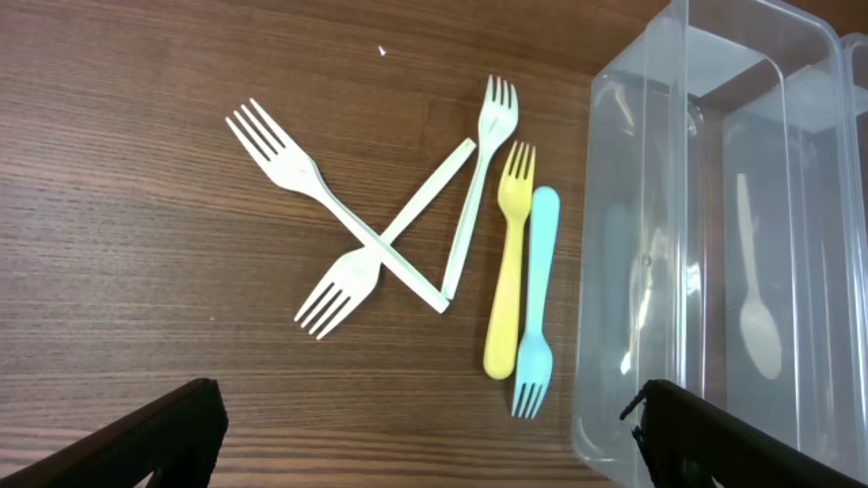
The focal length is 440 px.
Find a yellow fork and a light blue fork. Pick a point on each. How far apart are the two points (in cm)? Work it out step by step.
Yellow fork: pixel (517, 180), depth ≈ 30.8 cm
Light blue fork: pixel (535, 351), depth ≈ 28.7 cm
Gap across the image ≈ 11.5 cm
Depth gap = 30.8 - 28.7 = 2.1 cm
Straight-line distance = sqrt(gap across the image^2 + depth gap^2) = sqrt(11.5^2 + 2.1^2) = 11.7 cm
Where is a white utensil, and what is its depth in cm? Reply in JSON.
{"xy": [345, 286], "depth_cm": 25.4}
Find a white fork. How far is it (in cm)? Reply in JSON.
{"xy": [285, 161], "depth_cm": 26.7}
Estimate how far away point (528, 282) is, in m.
0.301
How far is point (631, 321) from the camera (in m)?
0.266
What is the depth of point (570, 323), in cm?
30.8
